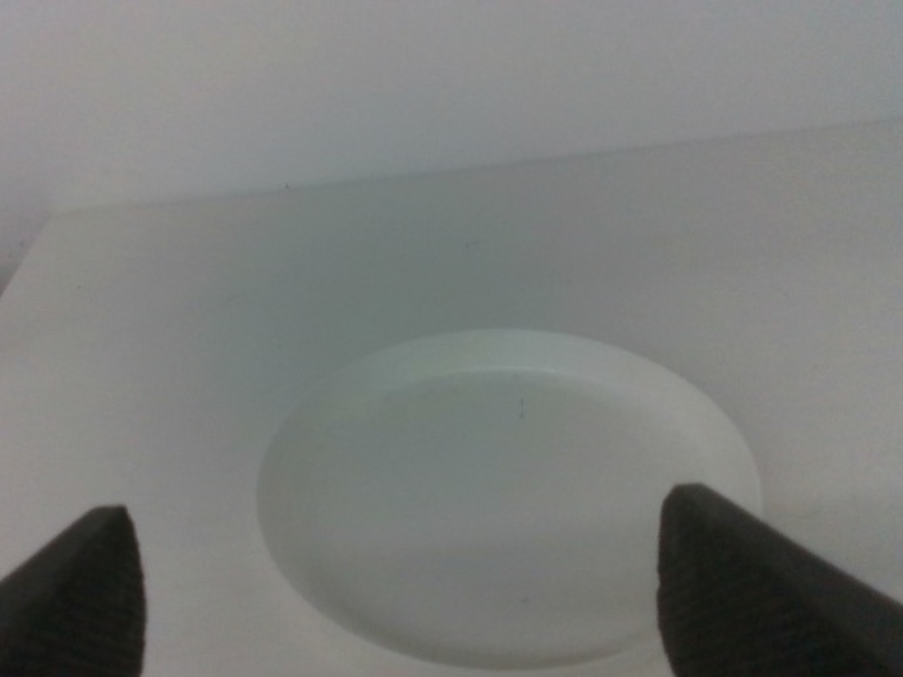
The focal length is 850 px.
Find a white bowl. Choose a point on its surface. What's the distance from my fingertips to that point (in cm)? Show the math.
Where the fingertips would meet: at (407, 560), depth ≈ 11.9 cm
White bowl: at (508, 493), depth ≈ 34.0 cm
Forward = object depth − fingertip depth = 34.0 − 11.9 = 22.1 cm
Right of the fingertips ≈ 4.8 cm
Down from the fingertips ≈ 3.1 cm
Total distance = √(forward² + right² + down²) = √(22.1² + 4.8² + 3.1²) = 22.8 cm
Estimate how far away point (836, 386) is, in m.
0.383
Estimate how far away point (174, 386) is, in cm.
43.1
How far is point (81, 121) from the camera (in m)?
0.588
